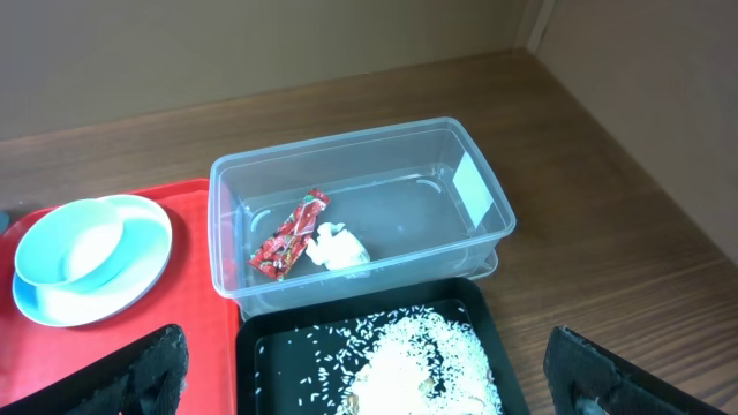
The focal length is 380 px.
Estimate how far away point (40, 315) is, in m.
0.423
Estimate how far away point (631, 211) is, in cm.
52.5
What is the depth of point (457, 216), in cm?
50.8
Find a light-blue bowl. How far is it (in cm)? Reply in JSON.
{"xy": [67, 243], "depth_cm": 48.4}
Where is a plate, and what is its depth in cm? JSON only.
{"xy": [60, 309], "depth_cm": 43.6}
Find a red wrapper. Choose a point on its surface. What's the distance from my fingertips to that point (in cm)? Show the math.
Where the fingertips would meet: at (364, 343), depth ≈ 9.5 cm
Red wrapper: at (272, 259), depth ≈ 45.7 cm
Ahead = object depth − fingertip depth = 45.7 − 9.5 = 36.2 cm
Right of the fingertips ≈ -11.3 cm
Down from the fingertips ≈ 3.1 cm
Total distance = √(ahead² + right² + down²) = √(36.2² + (-11.3)² + 3.1²) = 38.0 cm
